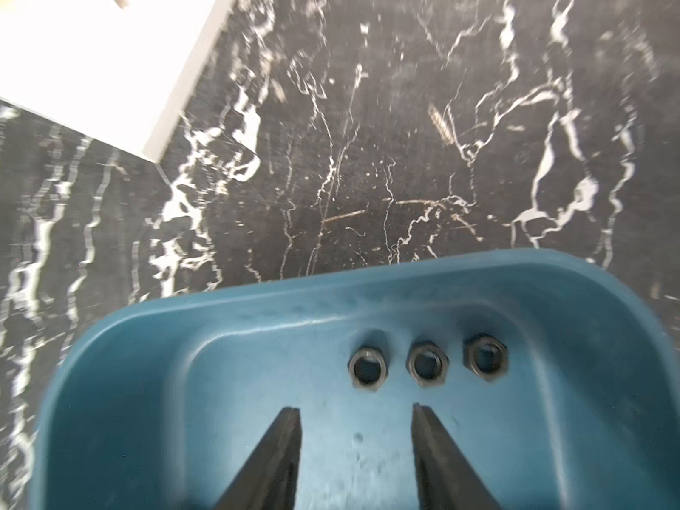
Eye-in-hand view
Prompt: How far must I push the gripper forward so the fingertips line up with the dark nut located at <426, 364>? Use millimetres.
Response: 58 mm

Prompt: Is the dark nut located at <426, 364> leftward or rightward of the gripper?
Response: Right

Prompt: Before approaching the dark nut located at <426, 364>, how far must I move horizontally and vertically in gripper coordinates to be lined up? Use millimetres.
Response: Right by 39 mm, down by 34 mm

